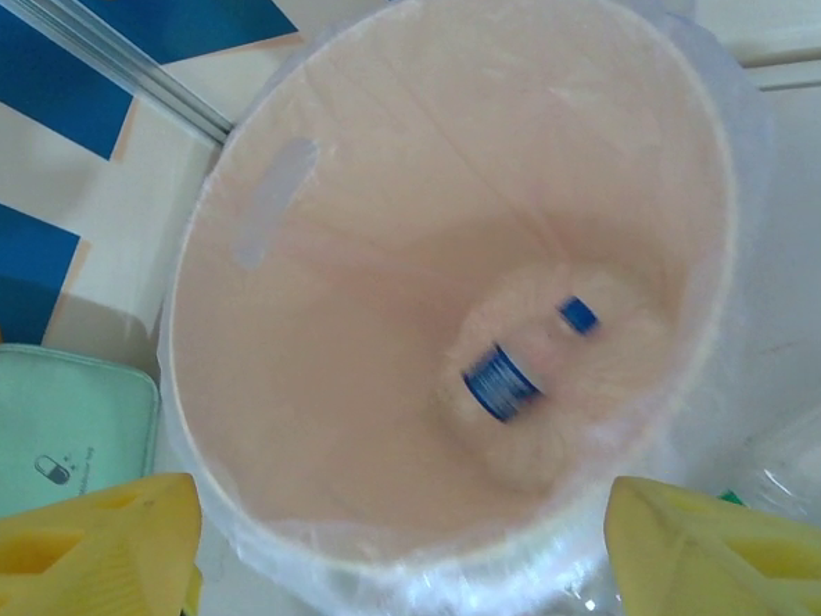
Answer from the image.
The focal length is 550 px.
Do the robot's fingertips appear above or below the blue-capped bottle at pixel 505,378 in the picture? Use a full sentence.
In the picture, the robot's fingertips are below the blue-capped bottle at pixel 505,378.
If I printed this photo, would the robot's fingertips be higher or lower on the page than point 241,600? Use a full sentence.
The robot's fingertips are higher in the photo.
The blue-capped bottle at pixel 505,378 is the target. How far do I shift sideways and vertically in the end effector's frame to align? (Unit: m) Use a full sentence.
The in-plane displacement from the gripper axis to the blue-capped bottle at pixel 505,378 amounts to 0.087 metres right and 0.185 metres down.
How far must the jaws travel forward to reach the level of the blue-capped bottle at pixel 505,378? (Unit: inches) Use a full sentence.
In the pointing direction, the distance still to close between the jaws and the blue-capped bottle at pixel 505,378 is 12.3 inches.
